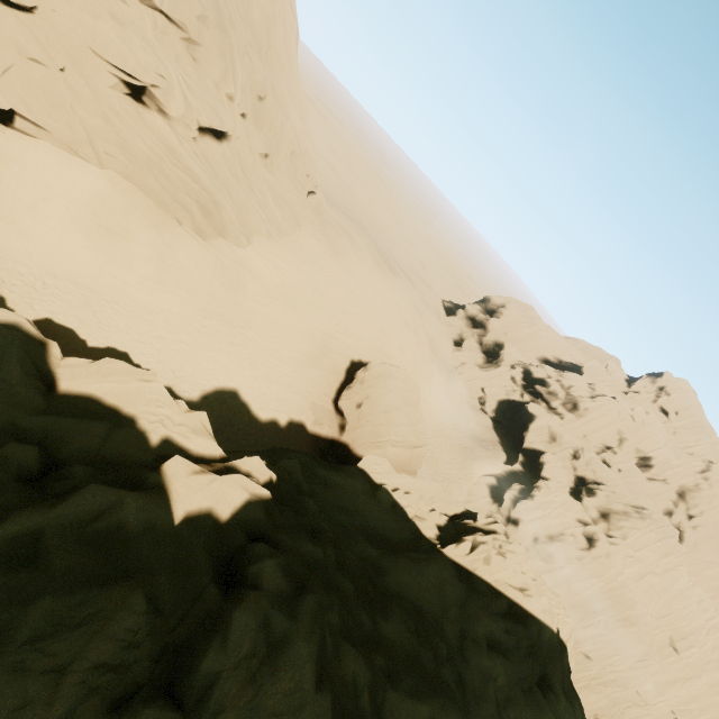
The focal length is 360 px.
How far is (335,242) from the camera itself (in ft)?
135

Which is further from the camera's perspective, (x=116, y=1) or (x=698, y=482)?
(x=698, y=482)

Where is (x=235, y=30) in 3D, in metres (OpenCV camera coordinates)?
(-7.82, -20.69, 22.64)

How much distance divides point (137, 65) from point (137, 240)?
885cm

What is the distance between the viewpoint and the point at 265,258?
29.9 m

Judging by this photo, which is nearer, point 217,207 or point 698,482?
point 217,207

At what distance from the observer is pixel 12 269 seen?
1712 centimetres

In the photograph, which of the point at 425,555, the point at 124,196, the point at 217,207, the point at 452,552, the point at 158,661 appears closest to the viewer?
the point at 158,661

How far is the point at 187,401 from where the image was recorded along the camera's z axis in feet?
68.9

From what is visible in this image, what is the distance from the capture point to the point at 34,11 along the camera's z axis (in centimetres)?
1614

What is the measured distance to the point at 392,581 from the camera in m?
12.0

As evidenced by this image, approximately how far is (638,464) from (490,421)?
22.1 m

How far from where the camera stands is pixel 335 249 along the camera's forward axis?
3991 centimetres

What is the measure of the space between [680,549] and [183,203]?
58.5 meters

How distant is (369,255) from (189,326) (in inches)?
1201

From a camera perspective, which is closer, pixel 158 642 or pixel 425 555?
pixel 158 642

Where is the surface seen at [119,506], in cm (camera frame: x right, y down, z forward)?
(-321, 196, 480)

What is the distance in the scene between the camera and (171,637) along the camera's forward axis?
194 inches

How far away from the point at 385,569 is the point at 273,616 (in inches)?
300

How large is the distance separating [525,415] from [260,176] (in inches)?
1901

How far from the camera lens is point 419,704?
24.6 ft

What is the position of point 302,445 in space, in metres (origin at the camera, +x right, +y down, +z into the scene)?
(-4.10, 6.20, 25.95)

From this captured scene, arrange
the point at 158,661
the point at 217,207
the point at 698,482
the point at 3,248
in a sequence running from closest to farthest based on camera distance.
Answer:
the point at 158,661, the point at 3,248, the point at 217,207, the point at 698,482
